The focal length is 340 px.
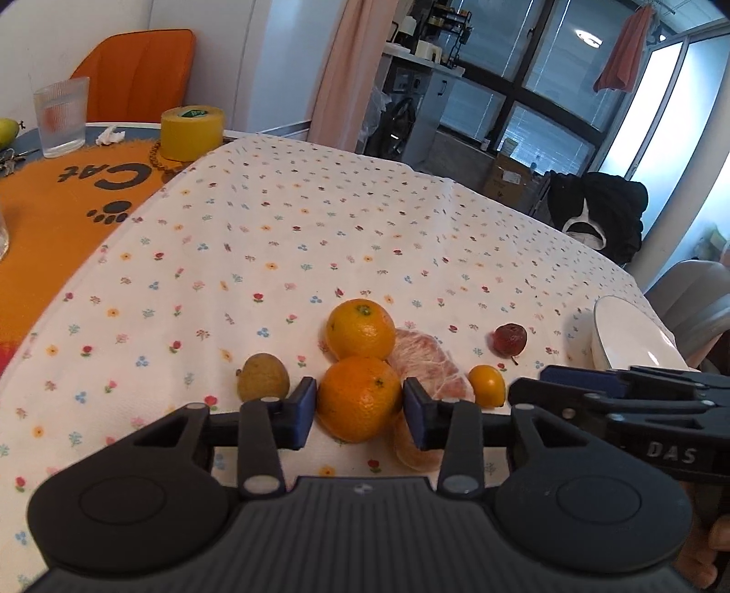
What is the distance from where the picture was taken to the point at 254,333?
0.19 metres

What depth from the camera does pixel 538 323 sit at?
0.915ft

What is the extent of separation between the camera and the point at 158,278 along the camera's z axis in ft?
0.64

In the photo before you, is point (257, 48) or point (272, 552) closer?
point (272, 552)

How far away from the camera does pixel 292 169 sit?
358mm

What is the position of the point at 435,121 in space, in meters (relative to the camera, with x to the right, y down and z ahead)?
(0.560, -1.414, 2.289)

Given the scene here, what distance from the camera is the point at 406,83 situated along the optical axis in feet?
4.76

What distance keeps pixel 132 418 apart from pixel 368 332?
0.432 ft

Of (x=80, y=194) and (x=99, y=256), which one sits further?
(x=80, y=194)

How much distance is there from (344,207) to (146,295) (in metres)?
0.20

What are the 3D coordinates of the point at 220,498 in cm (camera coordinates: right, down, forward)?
(-2.7, 3.6, 5.3)

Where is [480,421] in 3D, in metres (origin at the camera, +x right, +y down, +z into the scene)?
(0.033, 0.033, 0.089)

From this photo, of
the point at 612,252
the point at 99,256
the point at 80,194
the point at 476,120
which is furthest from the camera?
the point at 476,120

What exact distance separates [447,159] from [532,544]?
2.89 m

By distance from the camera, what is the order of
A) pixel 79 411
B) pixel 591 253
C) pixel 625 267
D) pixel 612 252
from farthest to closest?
pixel 625 267 → pixel 612 252 → pixel 591 253 → pixel 79 411

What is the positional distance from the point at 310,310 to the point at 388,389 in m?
0.09

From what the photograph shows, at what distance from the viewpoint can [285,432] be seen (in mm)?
102

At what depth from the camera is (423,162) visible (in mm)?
2642

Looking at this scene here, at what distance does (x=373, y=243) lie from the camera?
0.29 meters

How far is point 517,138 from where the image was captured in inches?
90.68

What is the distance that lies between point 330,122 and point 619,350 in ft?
3.60

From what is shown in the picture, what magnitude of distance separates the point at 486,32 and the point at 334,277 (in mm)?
2887

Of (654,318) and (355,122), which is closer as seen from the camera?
(654,318)
